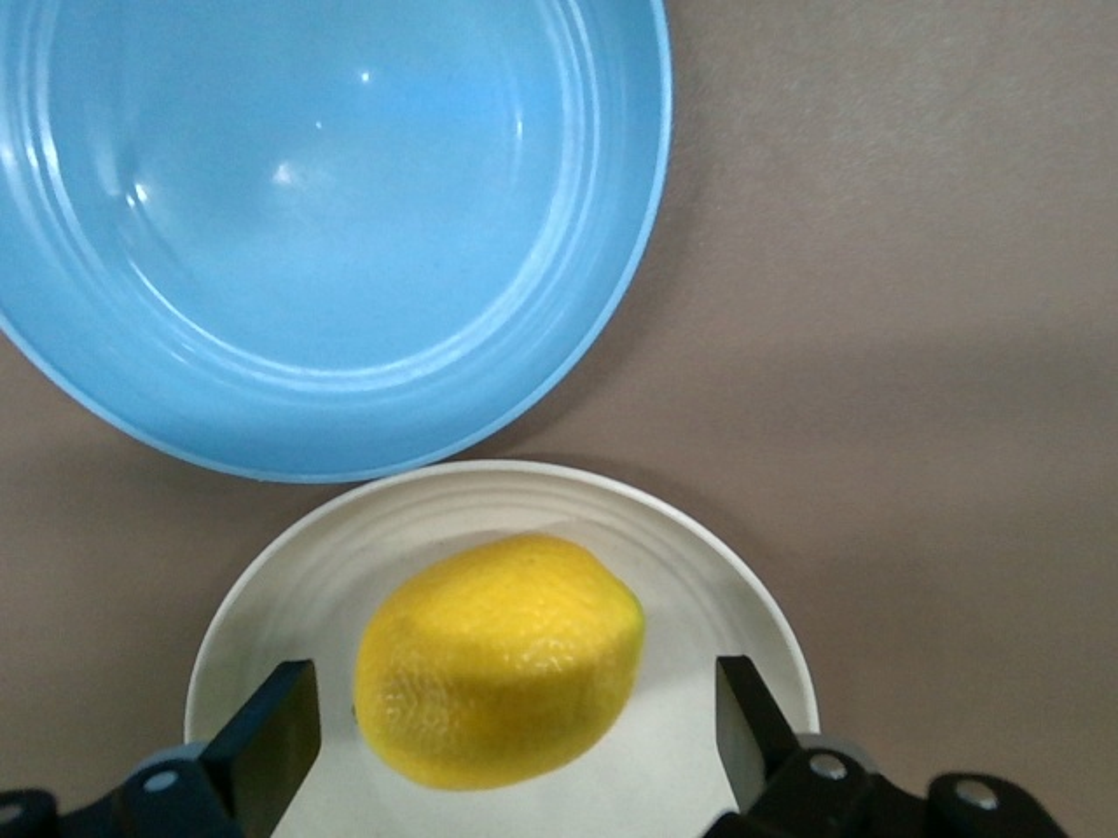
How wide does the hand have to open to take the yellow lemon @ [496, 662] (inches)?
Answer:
3.2in.
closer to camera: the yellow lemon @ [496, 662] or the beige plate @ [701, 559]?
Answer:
The yellow lemon.
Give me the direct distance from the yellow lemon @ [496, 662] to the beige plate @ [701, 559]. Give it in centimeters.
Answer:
7.1cm.
